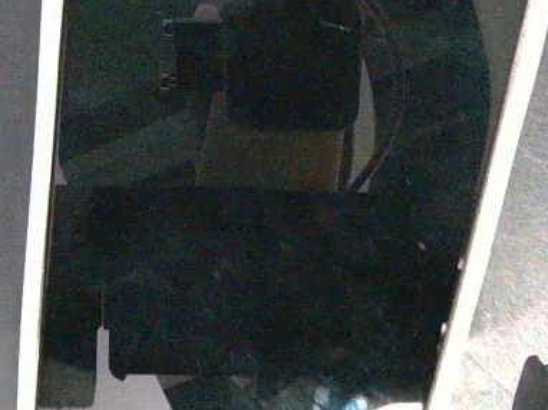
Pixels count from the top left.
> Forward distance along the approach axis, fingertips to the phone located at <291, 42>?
1.9 centimeters.
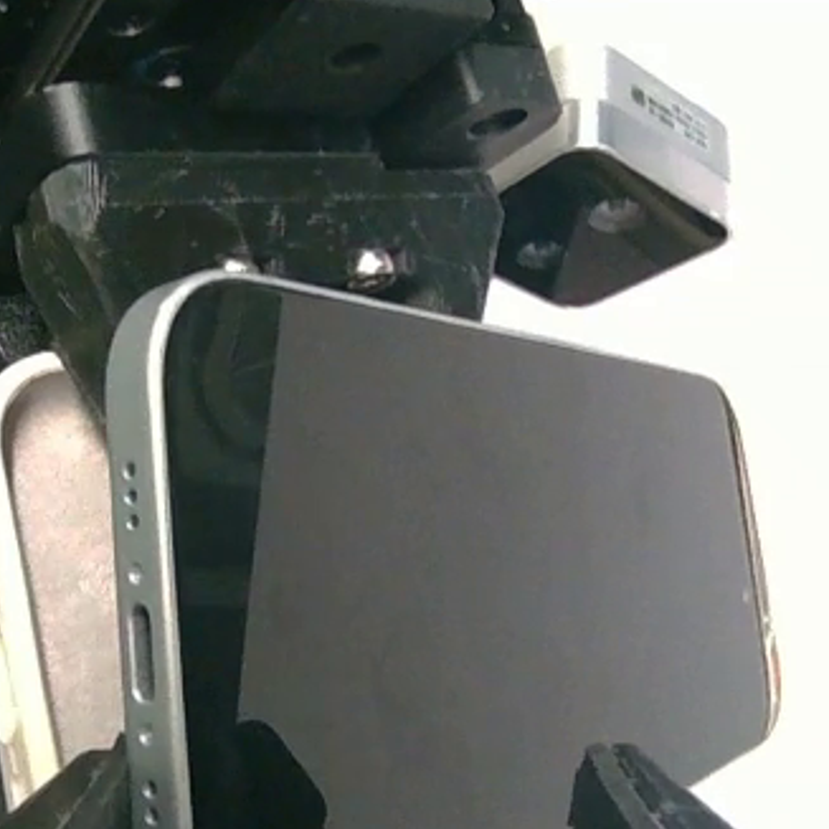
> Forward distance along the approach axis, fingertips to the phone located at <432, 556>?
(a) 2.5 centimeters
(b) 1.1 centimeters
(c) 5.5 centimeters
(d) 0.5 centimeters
a
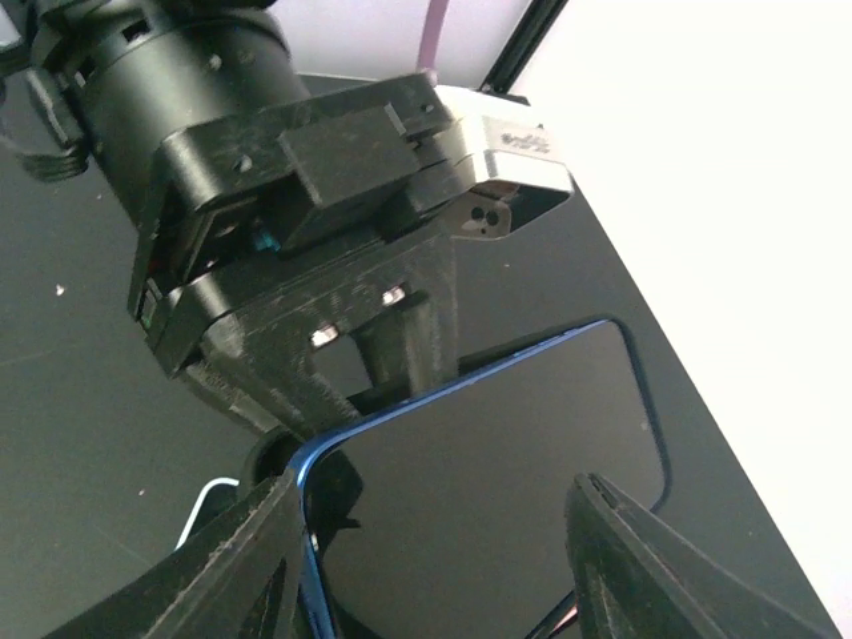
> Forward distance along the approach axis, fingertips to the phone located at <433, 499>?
1.9 centimeters.
